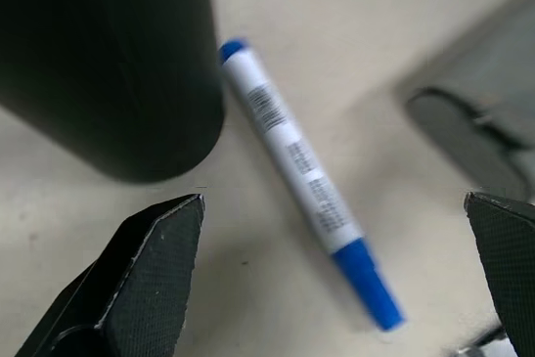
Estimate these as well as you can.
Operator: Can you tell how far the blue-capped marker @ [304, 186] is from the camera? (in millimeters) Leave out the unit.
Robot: 147
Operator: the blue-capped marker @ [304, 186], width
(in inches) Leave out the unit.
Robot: 0.6
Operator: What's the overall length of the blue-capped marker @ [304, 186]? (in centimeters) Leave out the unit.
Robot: 13.4
